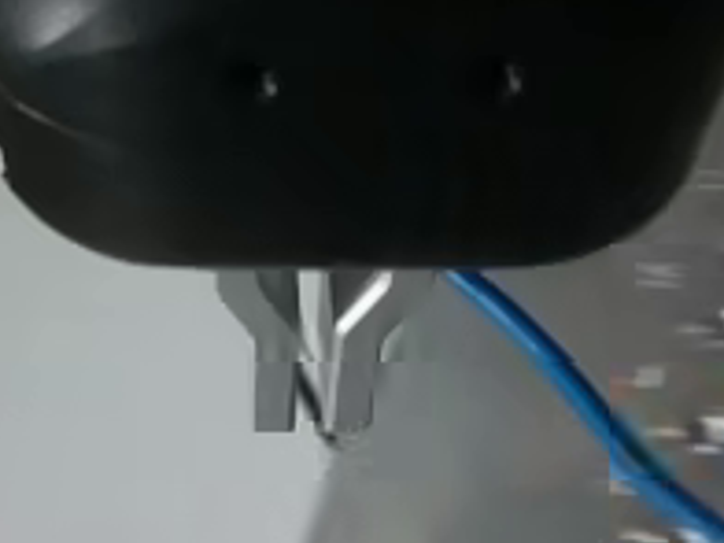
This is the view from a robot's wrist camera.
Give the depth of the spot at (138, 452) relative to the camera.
I'd say 22.7cm.
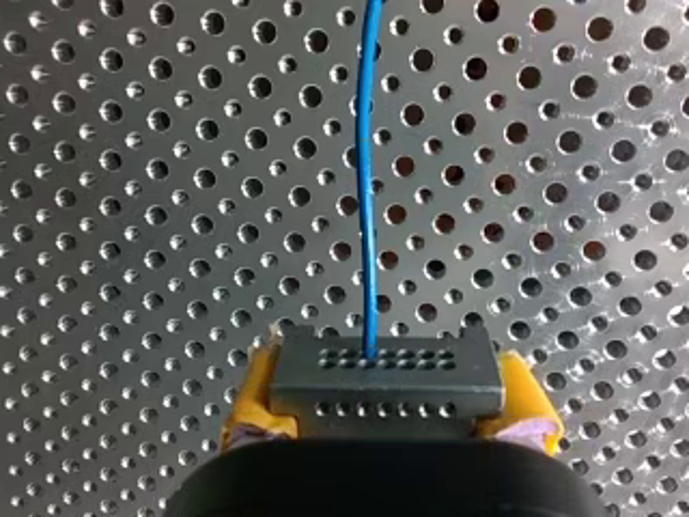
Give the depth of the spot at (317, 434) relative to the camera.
I'd say 11.8cm.
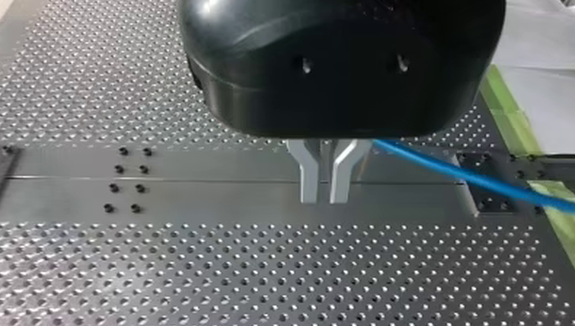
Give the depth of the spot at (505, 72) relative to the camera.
I'd say 75.7cm.
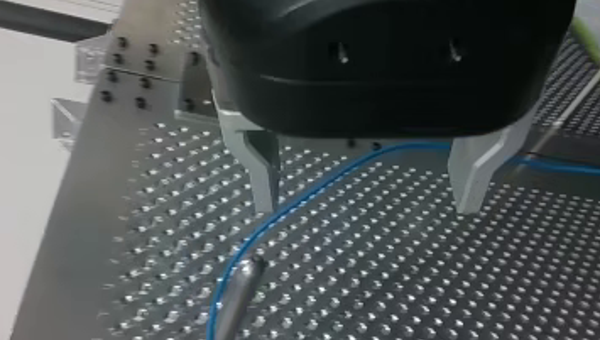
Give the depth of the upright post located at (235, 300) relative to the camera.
I'd say 22.5cm.
